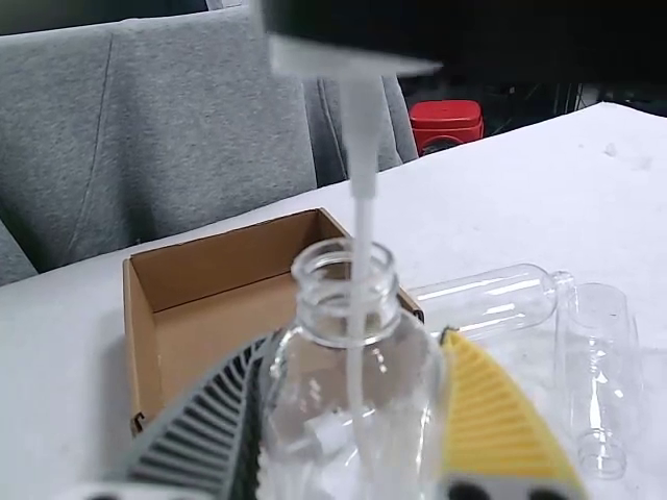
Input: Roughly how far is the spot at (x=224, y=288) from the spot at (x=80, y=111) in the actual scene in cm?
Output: 20.7 cm
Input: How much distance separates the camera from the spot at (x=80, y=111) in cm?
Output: 41.9 cm
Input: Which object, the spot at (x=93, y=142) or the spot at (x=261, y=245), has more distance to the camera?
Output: The spot at (x=93, y=142)
